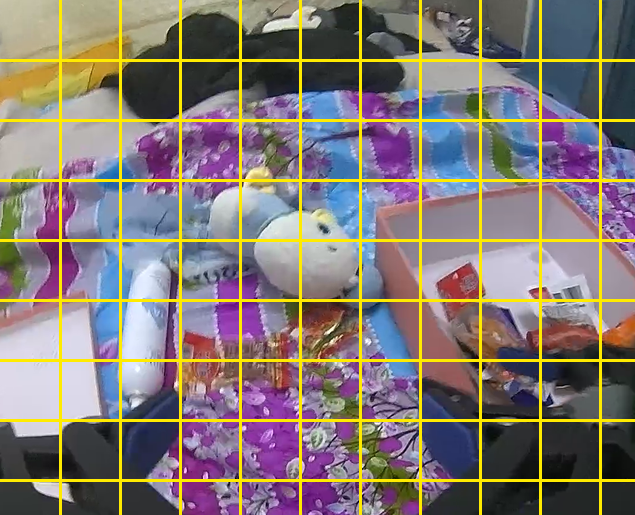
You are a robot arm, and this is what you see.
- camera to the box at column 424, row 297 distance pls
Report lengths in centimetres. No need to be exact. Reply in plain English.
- The estimated depth of the box at column 424, row 297 from the camera is 47 cm.
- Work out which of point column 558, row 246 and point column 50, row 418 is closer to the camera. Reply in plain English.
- Of point column 558, row 246 and point column 50, row 418, the lower depth value goes to point column 50, row 418.
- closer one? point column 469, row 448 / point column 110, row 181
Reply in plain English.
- Between point column 469, row 448 and point column 110, row 181, the one closer to the camera is point column 469, row 448.
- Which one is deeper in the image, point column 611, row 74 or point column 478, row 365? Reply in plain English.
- Of point column 478, row 365 and point column 611, row 74, the one sitting further away is point column 611, row 74.
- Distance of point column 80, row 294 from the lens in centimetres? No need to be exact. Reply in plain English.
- Point column 80, row 294 appears at a camera distance of 62 cm.
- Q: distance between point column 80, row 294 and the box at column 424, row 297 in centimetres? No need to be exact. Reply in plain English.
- Measured in 3D, the distance from point column 80, row 294 to the box at column 424, row 297 is 49 cm.
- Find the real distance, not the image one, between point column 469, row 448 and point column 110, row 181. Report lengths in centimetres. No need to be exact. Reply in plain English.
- From point column 469, row 448 to point column 110, row 181 it is 77 cm.
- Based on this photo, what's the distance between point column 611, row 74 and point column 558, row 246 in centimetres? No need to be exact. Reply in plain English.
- Measured in 3D, the distance from point column 611, row 74 to point column 558, row 246 is 210 cm.
